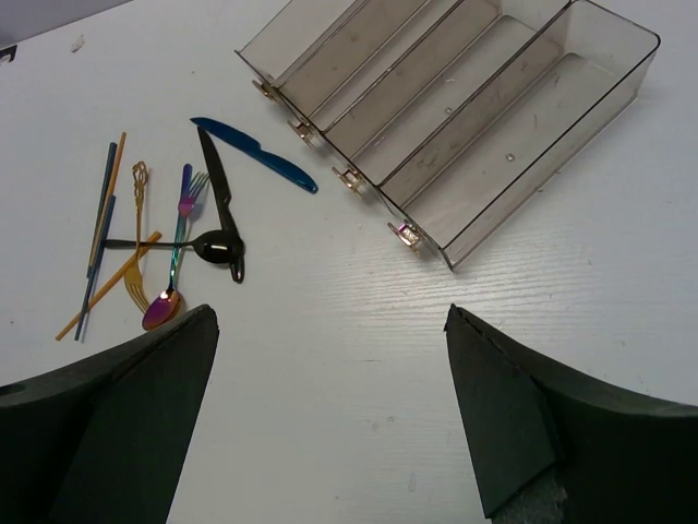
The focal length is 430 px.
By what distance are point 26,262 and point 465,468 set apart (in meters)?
0.614

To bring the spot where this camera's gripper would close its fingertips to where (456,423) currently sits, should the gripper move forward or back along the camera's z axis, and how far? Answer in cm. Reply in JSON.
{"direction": "forward", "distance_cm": 19.5}

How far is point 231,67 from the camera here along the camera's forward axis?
1.761 ft

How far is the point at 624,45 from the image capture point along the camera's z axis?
1.107 feet

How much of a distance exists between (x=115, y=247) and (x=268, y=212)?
0.218 m

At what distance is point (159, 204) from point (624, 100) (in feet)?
1.619

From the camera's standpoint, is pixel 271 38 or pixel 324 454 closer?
pixel 324 454

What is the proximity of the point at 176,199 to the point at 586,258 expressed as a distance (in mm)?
442

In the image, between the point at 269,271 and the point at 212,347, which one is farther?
the point at 269,271

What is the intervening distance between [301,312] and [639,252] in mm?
292

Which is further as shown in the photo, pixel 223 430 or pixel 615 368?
pixel 223 430

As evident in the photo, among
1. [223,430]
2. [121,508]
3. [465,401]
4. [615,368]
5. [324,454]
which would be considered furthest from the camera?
[223,430]

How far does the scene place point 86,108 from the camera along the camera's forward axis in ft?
2.040

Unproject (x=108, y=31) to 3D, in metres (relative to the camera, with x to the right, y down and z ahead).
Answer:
(-0.372, -0.367, 0.652)

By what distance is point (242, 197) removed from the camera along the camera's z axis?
47.9 centimetres

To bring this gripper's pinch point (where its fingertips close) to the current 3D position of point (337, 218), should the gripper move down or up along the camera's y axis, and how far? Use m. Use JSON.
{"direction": "up", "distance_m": 0.066}

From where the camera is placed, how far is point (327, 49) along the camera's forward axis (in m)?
0.487

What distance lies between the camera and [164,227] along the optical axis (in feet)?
1.671

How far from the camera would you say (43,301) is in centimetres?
55.2

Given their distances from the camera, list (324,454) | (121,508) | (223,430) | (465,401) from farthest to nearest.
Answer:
1. (223,430)
2. (324,454)
3. (465,401)
4. (121,508)

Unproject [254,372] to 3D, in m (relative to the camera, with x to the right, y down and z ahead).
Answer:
(-0.093, 0.102, 0.420)

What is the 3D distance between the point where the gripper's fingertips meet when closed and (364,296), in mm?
251

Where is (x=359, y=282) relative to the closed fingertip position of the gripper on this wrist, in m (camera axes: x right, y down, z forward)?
(0.016, -0.004, 0.256)

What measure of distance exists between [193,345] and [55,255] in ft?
1.838

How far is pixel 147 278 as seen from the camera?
0.498 m

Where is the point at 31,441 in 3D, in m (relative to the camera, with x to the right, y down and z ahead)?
(-0.047, 0.026, 0.063)

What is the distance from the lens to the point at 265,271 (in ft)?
1.458
